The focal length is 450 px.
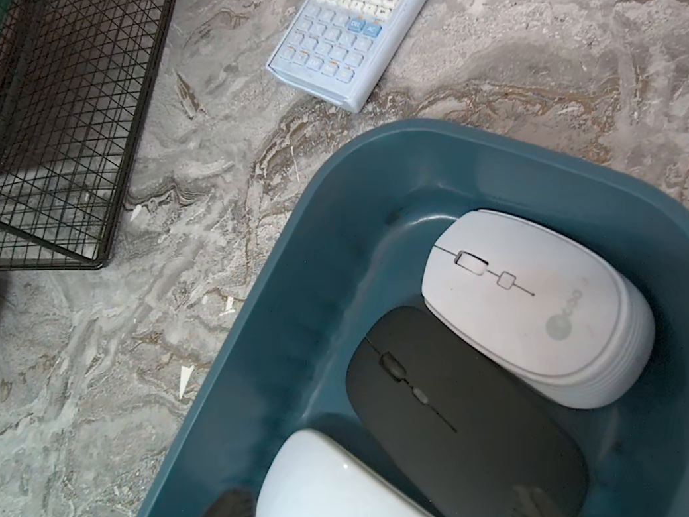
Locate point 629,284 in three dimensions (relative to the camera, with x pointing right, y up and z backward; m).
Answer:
(0.116, -0.010, -0.170)

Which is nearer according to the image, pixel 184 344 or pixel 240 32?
pixel 184 344

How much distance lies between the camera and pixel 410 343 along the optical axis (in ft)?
0.67

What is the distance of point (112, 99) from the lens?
1.298 feet

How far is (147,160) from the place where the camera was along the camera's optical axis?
357 millimetres

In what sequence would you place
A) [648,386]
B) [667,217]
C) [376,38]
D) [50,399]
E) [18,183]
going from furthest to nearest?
[18,183] > [50,399] > [376,38] > [648,386] > [667,217]

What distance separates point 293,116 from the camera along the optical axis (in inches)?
12.06

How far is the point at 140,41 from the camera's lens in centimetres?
40.2

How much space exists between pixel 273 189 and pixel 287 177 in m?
0.01

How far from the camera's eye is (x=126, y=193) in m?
0.36

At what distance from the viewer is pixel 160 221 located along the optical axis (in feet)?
1.09

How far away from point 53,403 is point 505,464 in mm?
306

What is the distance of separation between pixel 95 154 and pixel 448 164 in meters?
0.31

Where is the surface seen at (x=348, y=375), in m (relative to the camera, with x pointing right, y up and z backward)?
(0.003, -0.053, -0.218)

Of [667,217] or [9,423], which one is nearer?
[667,217]

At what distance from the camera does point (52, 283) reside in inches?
14.36

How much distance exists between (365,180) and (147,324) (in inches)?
7.38

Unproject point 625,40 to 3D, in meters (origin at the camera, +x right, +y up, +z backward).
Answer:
(0.149, 0.108, -0.222)

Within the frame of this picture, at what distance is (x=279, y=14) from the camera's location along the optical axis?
340 millimetres

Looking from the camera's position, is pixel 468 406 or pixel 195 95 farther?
pixel 195 95

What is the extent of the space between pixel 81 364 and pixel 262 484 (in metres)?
0.18

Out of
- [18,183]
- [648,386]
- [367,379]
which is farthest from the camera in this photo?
[18,183]

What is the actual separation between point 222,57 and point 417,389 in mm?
284
